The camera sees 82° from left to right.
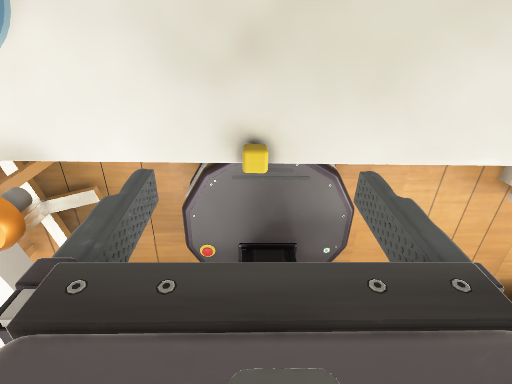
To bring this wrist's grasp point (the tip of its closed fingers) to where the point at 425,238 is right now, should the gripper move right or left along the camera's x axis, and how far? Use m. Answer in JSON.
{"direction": "right", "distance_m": 0.061}

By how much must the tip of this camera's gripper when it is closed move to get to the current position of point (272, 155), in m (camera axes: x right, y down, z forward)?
(0.011, -0.024, 0.056)

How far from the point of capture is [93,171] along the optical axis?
1054 millimetres

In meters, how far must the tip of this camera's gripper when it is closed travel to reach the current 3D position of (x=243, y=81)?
0.076

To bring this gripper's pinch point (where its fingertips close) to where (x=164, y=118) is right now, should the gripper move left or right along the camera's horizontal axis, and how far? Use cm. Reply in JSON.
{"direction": "left", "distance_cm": 6.4}

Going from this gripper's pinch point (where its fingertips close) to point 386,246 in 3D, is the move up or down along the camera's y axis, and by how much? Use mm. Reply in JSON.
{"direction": "down", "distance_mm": 27}

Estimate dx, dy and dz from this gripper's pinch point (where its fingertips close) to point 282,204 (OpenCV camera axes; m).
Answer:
(0.075, 0.039, 0.678)

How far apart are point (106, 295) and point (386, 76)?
0.203m

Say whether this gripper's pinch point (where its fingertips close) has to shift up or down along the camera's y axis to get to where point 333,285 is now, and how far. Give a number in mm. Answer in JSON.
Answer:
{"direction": "down", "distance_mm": 26}

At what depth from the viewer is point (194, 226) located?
34.19 inches

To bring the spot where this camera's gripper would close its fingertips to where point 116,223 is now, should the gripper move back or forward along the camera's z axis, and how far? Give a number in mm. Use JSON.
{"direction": "back", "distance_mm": 51}

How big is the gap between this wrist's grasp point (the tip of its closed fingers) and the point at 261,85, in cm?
7.4

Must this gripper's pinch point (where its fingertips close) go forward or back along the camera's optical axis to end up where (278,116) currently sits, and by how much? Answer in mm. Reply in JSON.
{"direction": "forward", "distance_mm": 42}

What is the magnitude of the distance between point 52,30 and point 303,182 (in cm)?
68.5

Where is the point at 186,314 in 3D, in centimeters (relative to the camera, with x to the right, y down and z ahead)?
(-1.5, 2.6, 6.3)

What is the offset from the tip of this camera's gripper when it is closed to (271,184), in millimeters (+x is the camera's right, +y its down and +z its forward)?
(42, -17, 645)

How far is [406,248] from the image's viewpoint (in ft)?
0.373

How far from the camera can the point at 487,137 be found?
0.219 metres

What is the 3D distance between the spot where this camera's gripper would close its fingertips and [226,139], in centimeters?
6.4

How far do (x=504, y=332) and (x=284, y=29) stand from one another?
0.178 m
